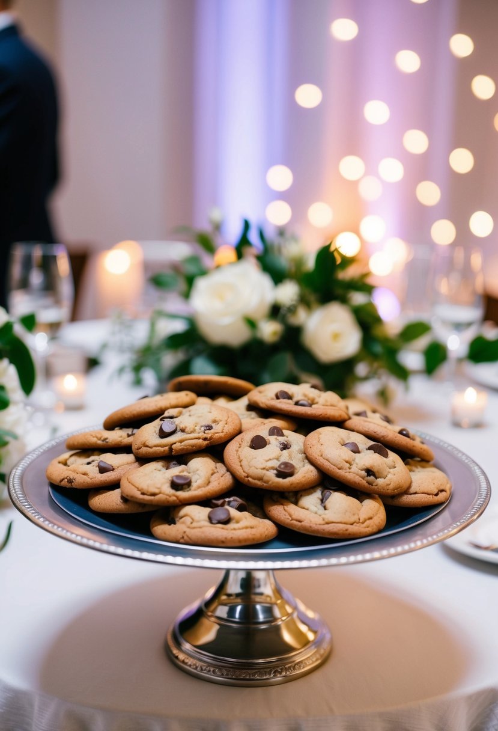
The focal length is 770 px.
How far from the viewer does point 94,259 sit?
4.28m

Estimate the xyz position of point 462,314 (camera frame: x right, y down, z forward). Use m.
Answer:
(0.43, -0.10, 1.56)

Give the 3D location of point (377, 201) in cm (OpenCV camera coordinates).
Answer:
(67, -86, 405)

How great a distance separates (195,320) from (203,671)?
0.82 meters

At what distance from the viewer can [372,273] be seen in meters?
1.51

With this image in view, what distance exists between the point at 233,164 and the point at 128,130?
708 mm

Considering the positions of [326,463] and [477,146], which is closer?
[326,463]

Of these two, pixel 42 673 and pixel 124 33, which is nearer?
pixel 42 673

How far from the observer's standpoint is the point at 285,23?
4117 millimetres

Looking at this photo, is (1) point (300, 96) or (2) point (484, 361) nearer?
(2) point (484, 361)

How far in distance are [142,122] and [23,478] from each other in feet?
13.7

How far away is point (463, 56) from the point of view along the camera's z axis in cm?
341

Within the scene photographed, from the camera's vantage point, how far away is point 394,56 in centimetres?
378

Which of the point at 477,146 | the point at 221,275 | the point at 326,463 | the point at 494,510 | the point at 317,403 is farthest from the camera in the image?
the point at 477,146

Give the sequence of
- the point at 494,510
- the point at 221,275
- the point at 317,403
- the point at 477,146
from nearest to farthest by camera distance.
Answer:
the point at 317,403
the point at 494,510
the point at 221,275
the point at 477,146

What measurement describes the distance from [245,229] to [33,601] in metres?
0.86

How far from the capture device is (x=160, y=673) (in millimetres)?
732

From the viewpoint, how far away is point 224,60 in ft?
14.4

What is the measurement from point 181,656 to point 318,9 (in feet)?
12.8

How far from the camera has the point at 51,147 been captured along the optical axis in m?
3.59

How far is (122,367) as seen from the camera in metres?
1.62

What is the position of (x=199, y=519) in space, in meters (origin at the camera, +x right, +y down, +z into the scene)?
(-0.04, 0.13, 0.67)

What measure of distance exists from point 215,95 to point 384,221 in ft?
4.33
